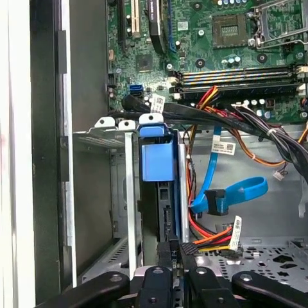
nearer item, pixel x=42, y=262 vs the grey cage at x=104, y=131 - pixel x=42, y=262
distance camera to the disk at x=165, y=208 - 181mm
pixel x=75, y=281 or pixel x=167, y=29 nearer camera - pixel x=75, y=281
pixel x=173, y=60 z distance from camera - 323mm
